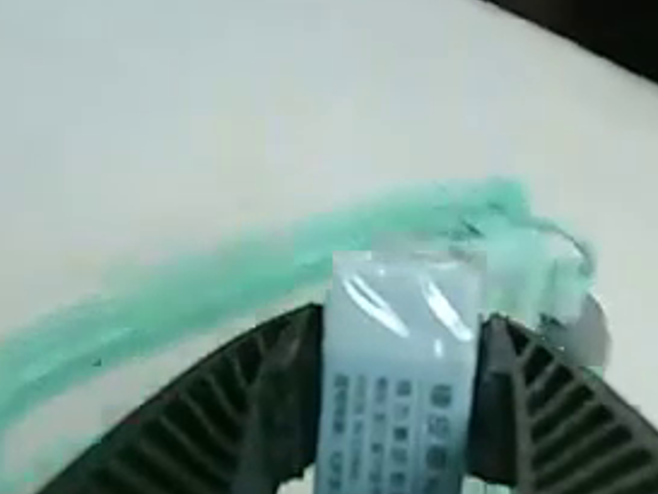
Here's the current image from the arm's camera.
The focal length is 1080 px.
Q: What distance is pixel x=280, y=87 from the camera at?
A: Estimated at 527 millimetres.
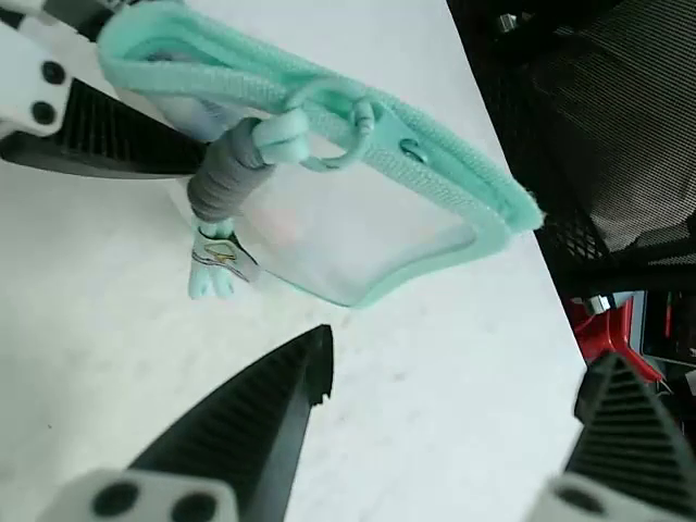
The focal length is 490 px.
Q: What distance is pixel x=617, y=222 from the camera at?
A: Estimated at 736 millimetres.
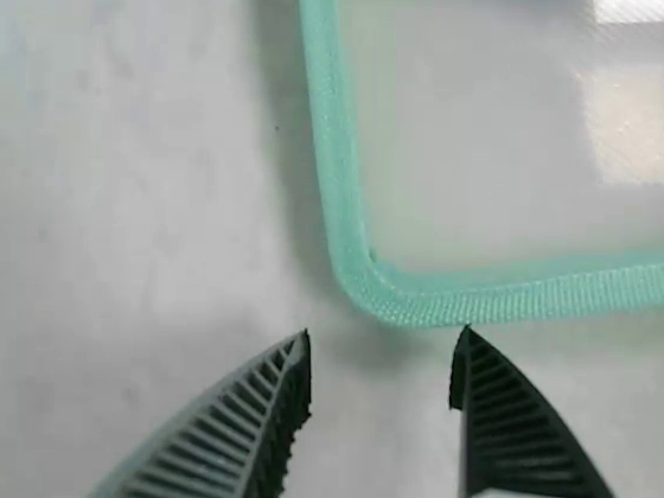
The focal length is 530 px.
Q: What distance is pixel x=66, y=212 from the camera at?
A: Estimated at 174 millimetres.
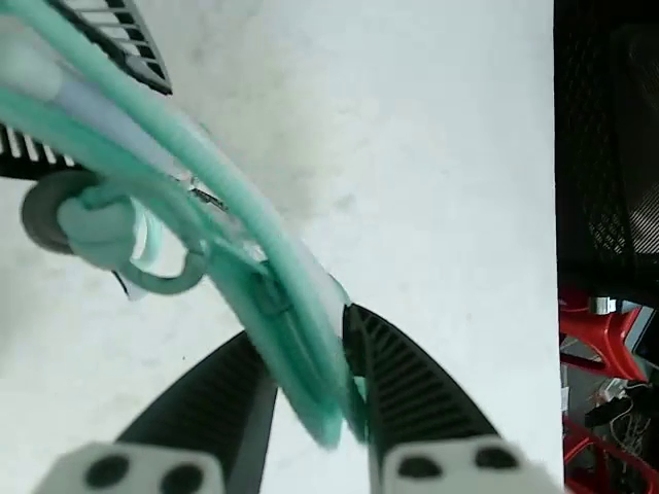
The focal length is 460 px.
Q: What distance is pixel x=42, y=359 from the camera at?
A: Estimated at 258 millimetres.
